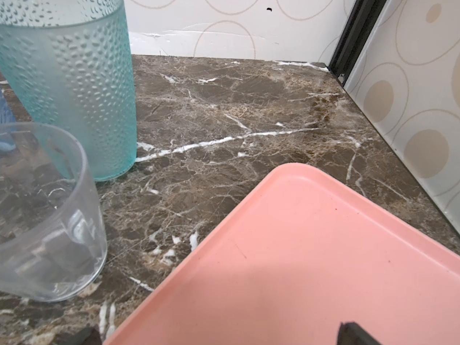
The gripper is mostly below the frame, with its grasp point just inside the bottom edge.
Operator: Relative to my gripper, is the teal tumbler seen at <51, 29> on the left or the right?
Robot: left
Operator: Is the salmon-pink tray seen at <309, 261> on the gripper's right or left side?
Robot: right
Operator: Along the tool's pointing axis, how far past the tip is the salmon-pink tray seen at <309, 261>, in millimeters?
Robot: ~84mm
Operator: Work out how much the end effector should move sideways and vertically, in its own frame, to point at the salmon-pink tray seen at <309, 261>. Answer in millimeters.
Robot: right: 69mm; down: 37mm
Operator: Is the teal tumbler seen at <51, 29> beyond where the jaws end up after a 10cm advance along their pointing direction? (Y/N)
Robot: N
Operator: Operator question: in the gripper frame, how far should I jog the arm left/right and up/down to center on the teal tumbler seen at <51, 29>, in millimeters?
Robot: left: 81mm; up: 103mm
